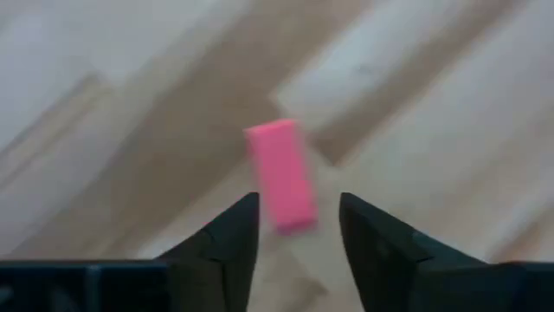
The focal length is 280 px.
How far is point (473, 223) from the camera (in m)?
0.141
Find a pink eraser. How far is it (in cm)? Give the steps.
Pixel: (281, 174)
Opposite edges: (269, 122), (301, 232)
Size in pixels = √((301 - 269)² + (232 - 122)²) = 115 px
Physical size ≈ 5.2 cm
Depth = focal length × physical size / size in pixels = 280 × 5.2 / 115 = 12.7 cm
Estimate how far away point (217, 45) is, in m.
0.116
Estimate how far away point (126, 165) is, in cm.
11.8
